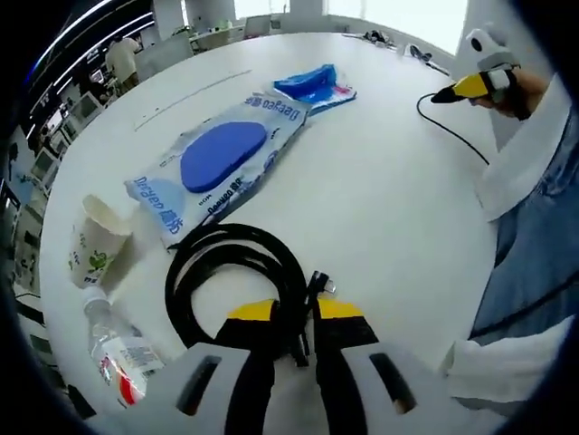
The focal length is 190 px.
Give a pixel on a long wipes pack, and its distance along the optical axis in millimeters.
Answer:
(217, 163), 172 millimeters

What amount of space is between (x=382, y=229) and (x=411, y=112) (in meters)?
0.264

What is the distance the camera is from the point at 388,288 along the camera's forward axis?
0.425ft

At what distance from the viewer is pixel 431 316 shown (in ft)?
0.375

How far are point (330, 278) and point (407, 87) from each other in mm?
493

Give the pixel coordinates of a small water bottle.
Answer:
(113, 349)

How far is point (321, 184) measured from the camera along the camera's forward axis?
176 millimetres

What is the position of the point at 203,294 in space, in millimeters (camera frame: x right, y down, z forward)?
(-71, 61, 125)

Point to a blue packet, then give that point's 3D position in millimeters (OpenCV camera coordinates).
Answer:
(317,86), at (34, -205, 255)

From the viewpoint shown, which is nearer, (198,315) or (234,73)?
(198,315)

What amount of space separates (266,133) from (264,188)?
0.237 ft

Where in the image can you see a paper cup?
(93,249)

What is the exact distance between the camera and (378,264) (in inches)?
5.49

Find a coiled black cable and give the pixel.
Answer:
(237, 276)

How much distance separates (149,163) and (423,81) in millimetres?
770

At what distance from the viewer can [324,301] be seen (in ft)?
0.329

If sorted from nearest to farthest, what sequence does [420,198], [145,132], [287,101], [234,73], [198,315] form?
[198,315]
[420,198]
[287,101]
[145,132]
[234,73]

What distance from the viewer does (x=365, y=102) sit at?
264 mm

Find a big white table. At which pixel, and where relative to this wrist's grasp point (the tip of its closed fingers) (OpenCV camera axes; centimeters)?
(389, 199), offset (9.3, -6.5, 4.5)

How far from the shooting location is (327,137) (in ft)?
0.690

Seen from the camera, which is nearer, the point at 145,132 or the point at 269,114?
the point at 269,114

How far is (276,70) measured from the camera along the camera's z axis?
0.337 m

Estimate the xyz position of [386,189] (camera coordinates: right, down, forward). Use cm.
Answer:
(9.1, -2.5, 17.5)
